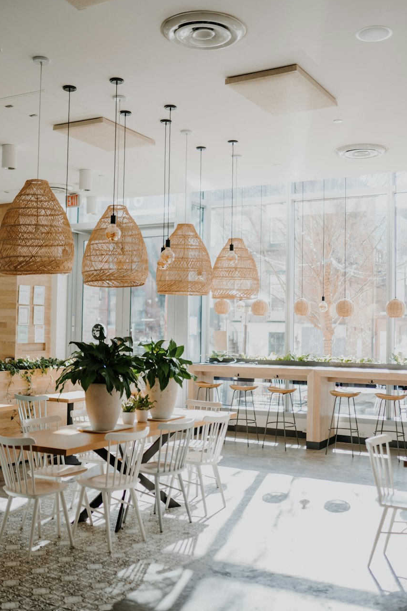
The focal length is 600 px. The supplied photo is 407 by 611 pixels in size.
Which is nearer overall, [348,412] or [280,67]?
[280,67]

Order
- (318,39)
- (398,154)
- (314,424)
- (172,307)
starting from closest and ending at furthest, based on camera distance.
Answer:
(318,39), (398,154), (314,424), (172,307)

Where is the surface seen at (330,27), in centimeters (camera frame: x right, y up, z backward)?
(83, 182, -392)

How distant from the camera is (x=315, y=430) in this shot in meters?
8.55

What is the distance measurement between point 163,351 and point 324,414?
3943mm

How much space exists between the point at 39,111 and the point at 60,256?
73.0 inches

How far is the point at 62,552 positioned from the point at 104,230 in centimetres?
261

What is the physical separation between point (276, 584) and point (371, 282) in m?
6.40

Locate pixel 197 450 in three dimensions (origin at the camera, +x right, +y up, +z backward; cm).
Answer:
(-6, -149, -623)

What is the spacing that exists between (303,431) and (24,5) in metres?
7.55

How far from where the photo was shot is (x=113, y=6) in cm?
372

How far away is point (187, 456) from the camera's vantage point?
5697 millimetres

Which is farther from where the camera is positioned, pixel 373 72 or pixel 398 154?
pixel 398 154

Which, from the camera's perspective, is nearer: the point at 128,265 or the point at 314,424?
the point at 128,265

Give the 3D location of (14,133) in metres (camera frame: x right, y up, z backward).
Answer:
(-1.99, 1.81, -6.36)

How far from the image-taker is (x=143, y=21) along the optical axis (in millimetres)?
3900

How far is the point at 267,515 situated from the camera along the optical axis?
554 cm

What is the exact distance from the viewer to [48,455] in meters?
6.31

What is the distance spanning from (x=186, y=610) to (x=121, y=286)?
9.21 ft

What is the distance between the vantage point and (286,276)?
1026 centimetres

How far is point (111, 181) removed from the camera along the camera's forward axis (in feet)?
27.8

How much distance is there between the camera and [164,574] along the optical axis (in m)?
4.18

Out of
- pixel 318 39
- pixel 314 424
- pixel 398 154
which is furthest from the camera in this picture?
pixel 314 424
